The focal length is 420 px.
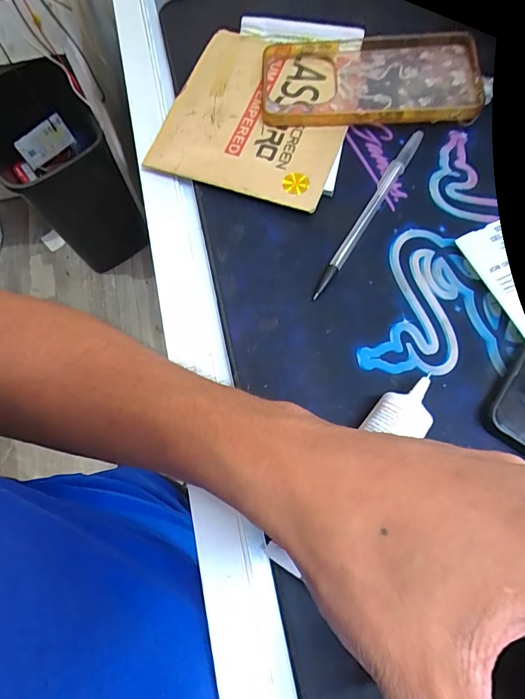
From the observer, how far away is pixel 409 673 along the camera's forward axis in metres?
0.119

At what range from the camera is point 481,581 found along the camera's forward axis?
0.393 feet

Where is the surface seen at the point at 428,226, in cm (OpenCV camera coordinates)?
(11.9, -8.8, 30.2)

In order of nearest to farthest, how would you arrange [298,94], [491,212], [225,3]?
[491,212]
[298,94]
[225,3]

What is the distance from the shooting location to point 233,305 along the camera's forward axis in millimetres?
283

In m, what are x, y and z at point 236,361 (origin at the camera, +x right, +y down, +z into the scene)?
(-0.017, 0.008, 0.270)

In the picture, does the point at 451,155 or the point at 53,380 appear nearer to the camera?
the point at 53,380

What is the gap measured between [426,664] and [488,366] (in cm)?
19.2

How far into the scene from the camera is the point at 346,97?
0.329 metres

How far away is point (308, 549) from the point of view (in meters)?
0.143

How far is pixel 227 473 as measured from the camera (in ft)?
0.539

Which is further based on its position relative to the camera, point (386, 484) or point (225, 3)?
point (225, 3)

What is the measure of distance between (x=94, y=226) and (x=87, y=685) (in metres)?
1.284

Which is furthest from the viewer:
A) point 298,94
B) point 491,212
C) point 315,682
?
point 298,94

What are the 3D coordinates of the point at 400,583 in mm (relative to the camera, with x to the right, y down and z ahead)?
(42, 71, 127)

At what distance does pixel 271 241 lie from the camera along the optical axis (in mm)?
300

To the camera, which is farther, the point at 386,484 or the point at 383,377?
the point at 383,377

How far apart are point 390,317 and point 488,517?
0.551ft

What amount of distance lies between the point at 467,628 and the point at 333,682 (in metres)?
0.132

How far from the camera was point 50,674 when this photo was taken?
13.2cm

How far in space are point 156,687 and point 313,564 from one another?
0.322 ft

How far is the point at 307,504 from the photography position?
0.147 m

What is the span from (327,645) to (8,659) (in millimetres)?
156
